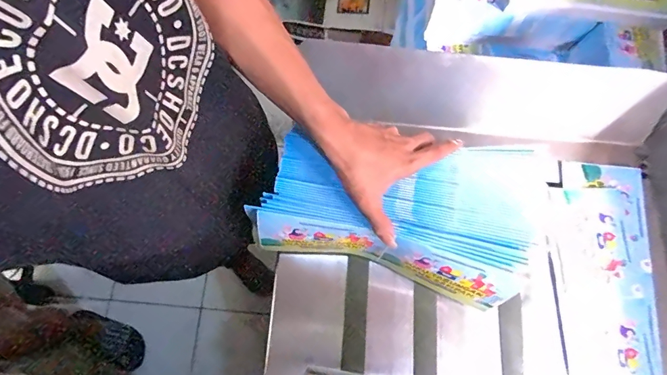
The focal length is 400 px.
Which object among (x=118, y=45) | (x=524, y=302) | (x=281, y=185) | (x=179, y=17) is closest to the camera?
(x=118, y=45)

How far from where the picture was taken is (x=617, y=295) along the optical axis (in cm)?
56.8

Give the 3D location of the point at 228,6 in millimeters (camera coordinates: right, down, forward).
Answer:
(-97, -168, 370)

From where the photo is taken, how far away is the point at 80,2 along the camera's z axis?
0.247 meters

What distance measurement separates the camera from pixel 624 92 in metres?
0.602

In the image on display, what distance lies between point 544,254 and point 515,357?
5.87 inches

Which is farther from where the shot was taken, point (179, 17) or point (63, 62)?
point (179, 17)

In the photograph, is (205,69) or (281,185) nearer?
(205,69)

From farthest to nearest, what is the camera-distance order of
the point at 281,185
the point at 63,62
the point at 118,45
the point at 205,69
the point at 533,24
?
1. the point at 533,24
2. the point at 281,185
3. the point at 205,69
4. the point at 118,45
5. the point at 63,62

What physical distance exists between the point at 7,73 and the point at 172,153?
0.137 meters

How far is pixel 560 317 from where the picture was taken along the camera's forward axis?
56.5 cm

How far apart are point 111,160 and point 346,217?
236mm

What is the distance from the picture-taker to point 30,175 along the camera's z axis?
0.809 ft

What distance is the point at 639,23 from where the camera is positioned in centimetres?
78.0

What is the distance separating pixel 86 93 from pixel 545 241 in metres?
0.575

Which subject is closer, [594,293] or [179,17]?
[179,17]

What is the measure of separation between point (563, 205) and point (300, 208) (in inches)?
16.19

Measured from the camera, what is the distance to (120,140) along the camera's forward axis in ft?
1.045

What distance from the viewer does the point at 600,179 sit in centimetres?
62.5

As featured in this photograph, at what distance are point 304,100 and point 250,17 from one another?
91mm

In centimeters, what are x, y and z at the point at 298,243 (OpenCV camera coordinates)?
(-4.4, 7.0, 49.7)

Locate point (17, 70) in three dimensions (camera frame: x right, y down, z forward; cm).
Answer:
(-18.7, -6.9, 23.5)

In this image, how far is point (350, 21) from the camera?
1616mm
